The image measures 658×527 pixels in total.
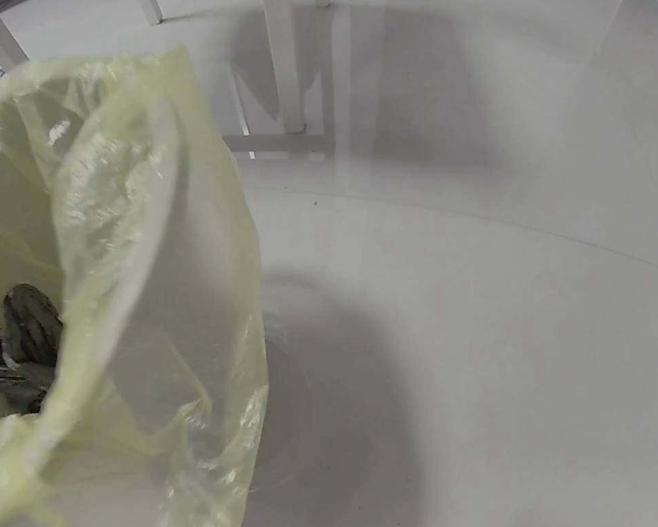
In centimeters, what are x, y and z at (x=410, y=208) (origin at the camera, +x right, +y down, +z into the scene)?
(8.7, -6.1, 39.2)

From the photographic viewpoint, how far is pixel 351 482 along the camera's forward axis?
26.0 centimetres

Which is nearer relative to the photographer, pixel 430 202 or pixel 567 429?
pixel 567 429

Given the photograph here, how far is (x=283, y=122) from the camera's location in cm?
44.1

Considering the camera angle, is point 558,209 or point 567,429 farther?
point 558,209

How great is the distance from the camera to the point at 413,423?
0.284 m

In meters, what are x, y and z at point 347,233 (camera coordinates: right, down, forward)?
(0.019, -0.031, 0.377)

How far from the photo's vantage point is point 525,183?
0.413 meters

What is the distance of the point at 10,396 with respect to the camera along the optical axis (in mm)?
164

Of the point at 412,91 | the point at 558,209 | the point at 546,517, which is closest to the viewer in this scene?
the point at 546,517

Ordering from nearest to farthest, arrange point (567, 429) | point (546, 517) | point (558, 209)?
point (546, 517), point (567, 429), point (558, 209)

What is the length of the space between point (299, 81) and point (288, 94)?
0.020m

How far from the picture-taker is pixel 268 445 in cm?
27.6

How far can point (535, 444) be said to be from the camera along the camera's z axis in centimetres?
27.2

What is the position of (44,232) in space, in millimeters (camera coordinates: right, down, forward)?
(-183, -32, 196)

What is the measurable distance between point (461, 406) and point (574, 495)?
14.7cm

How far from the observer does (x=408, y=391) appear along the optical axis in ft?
0.978

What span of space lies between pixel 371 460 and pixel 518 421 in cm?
14.3

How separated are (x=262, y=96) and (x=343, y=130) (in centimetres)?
13.3

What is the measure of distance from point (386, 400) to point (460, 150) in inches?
12.44

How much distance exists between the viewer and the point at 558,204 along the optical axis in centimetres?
40.1

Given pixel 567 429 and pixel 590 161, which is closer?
pixel 567 429

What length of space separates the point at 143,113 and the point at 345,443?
274 mm
